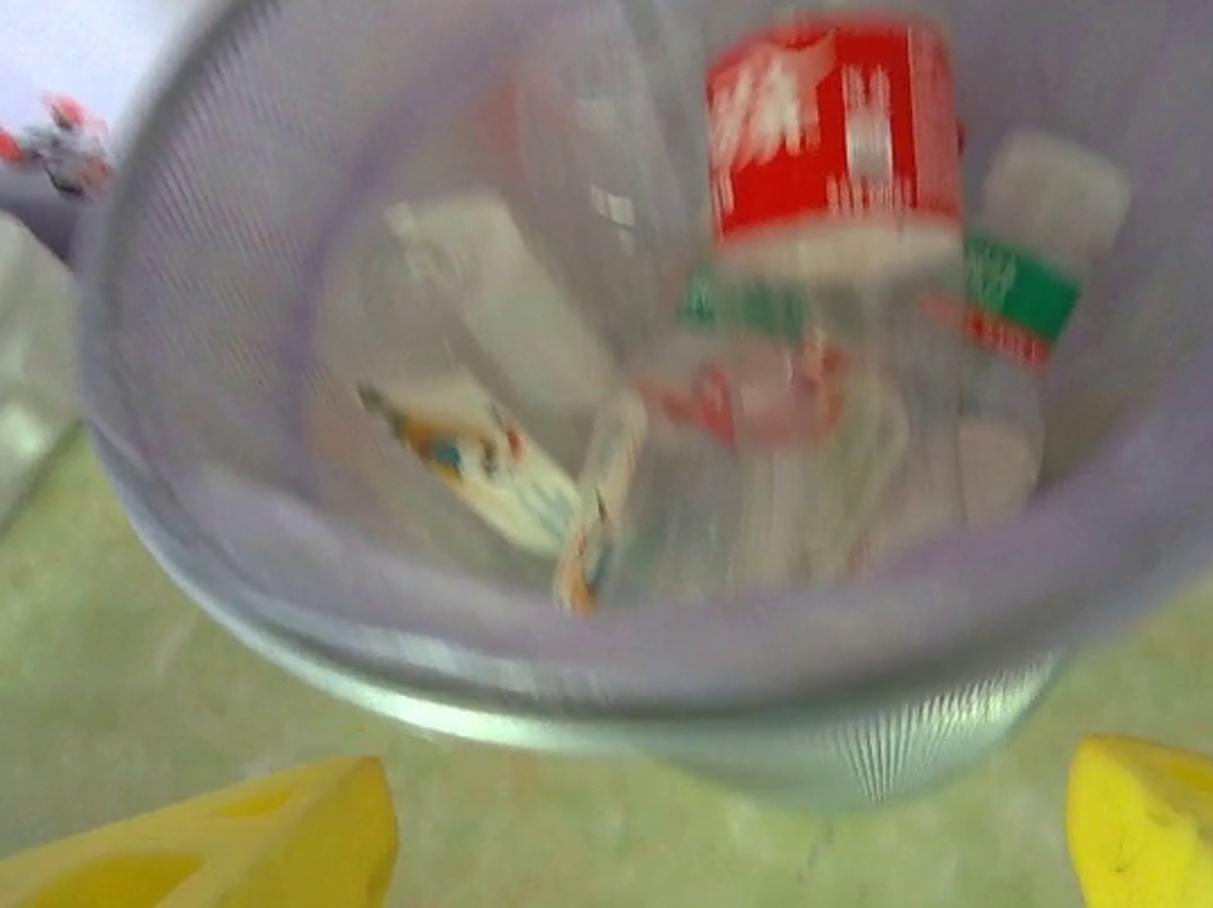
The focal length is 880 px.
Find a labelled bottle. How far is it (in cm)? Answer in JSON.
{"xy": [832, 71], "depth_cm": 19.2}
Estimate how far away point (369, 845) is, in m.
0.089
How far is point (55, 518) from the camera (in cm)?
52.2
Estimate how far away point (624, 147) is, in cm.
30.7
